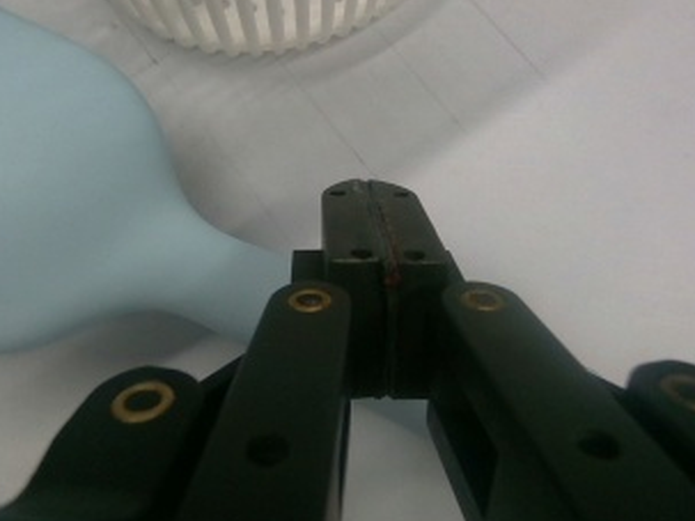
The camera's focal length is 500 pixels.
point <432, 308> minus point <278, 450> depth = 1.3in
distance from camera to the brush at pixel <14, 177> = 3.9in
point <349, 40> distance to camera = 5.9in
3D distance between the brush at pixel <14, 177> and point <349, 40> = 3.9in
point <336, 150> z distance from camera = 5.7in
